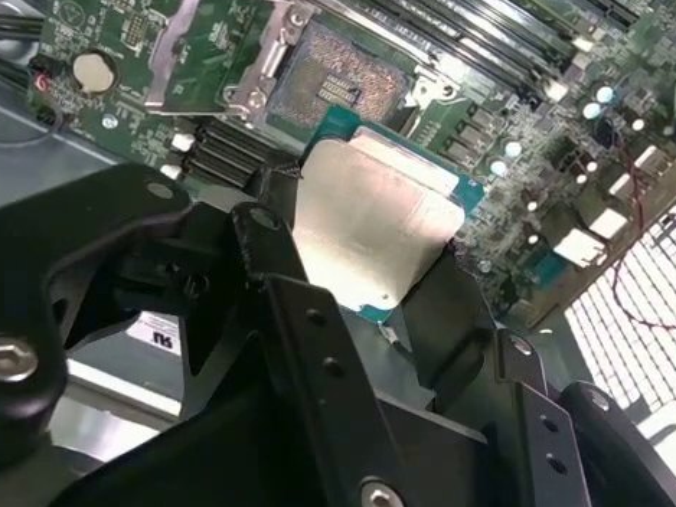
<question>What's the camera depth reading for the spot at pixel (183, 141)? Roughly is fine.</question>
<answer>approx. 289 mm</answer>
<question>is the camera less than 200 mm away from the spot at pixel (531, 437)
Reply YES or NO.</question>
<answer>YES</answer>
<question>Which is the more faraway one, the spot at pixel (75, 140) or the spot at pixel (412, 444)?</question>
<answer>the spot at pixel (75, 140)</answer>
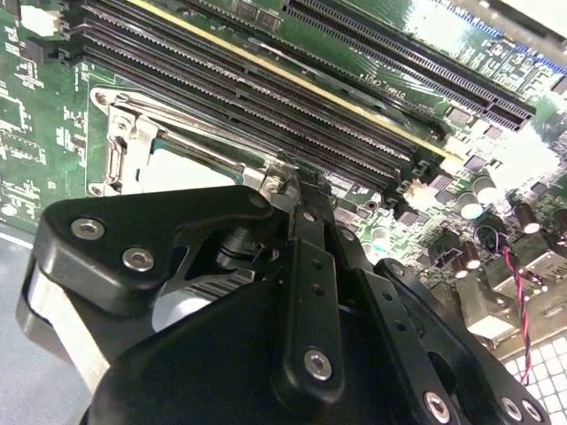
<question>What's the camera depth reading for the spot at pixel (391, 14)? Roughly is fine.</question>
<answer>approx. 111 mm</answer>
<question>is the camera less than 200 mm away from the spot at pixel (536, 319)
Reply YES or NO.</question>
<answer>YES</answer>
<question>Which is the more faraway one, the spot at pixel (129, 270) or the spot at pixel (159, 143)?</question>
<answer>the spot at pixel (159, 143)</answer>
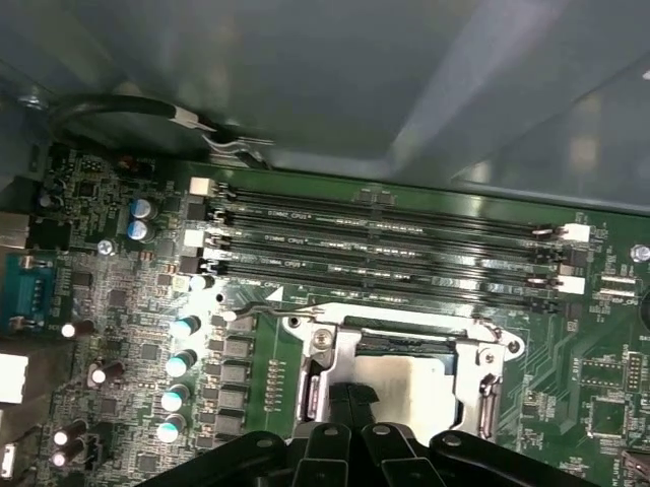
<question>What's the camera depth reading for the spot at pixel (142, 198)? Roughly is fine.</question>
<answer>approx. 170 mm</answer>
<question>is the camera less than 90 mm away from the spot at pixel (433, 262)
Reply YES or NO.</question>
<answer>NO</answer>
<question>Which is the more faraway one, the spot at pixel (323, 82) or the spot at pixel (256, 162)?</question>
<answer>the spot at pixel (256, 162)</answer>
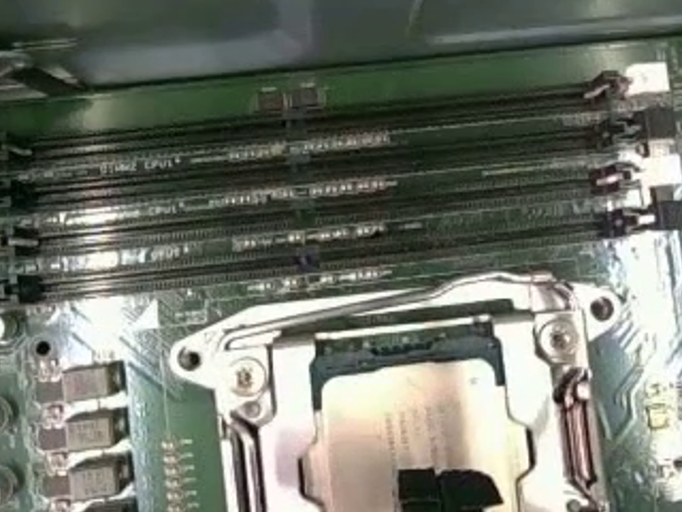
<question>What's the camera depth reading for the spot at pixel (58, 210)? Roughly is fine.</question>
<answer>approx. 190 mm</answer>
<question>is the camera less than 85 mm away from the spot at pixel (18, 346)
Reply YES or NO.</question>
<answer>NO</answer>
